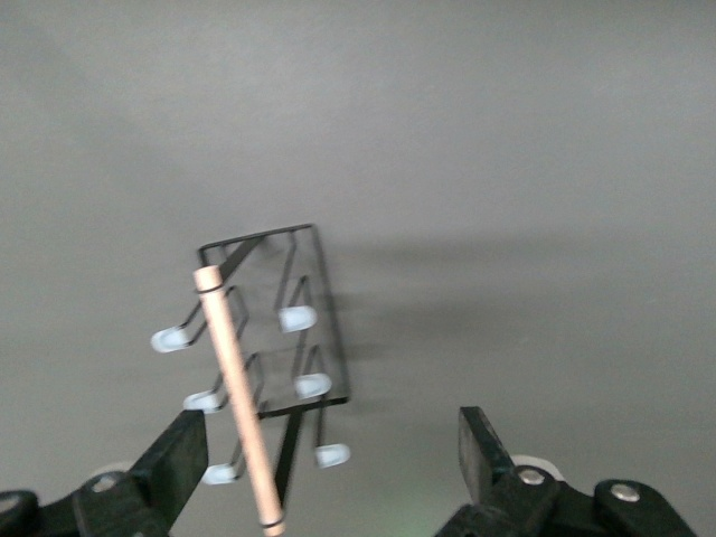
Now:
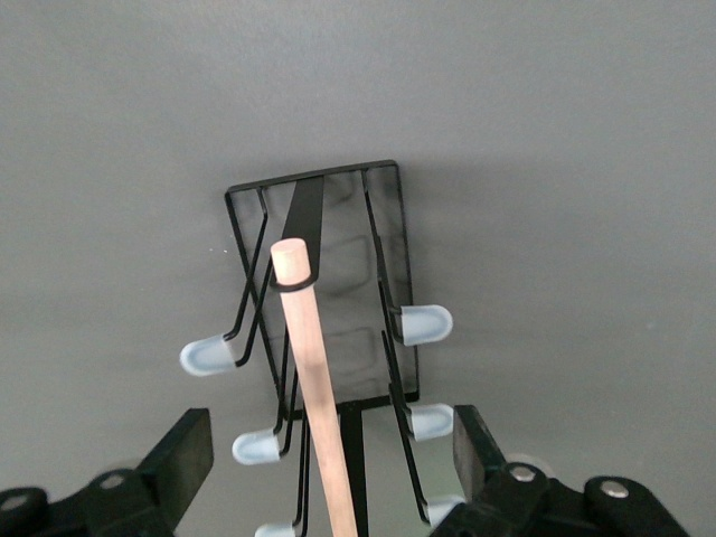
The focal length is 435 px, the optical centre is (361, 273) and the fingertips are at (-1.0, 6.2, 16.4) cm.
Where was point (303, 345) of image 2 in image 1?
[224, 339]
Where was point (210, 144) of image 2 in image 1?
[189, 218]
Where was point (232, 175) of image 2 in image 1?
[204, 237]
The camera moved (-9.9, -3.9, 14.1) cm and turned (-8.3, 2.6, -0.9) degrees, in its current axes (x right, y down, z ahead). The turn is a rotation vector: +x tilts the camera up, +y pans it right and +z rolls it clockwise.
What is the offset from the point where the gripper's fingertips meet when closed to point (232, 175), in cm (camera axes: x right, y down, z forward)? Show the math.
Match in image 1: (204, 237)
Lens distortion: small
Corrected for the turn = (204, 237) rotated by (8.3, -2.6, 0.9) degrees = (178, 168)
Shift in x = 178 - 232 = -54 px
Pixels from centre = 178 - 361 = -183 px
Depth = (focal length * move right - pixels from centre * move ahead) / shift = (435 * (-9.9) - (-183) * 14.1) / (-54) = (-4306.5 - (-2580.3)) / (-54) = -1726.2 / (-54) = 32.0 cm
Right of the camera = (x - centre x) * depth / focal length = (232 - 361) * 32.0 / 435 = -9.5 cm
Down from the camera = (y - centre y) * depth / focal length = (175 - 273) * 32.0 / 435 = -7.2 cm
Offset = (right, down, depth) - fingertips = (-9.5, -7.2, 32.0) - (-1.0, 6.2, 16.4) = (-8.5, -13.4, 15.6) cm
If I closed now, would that point be between the fingertips? no
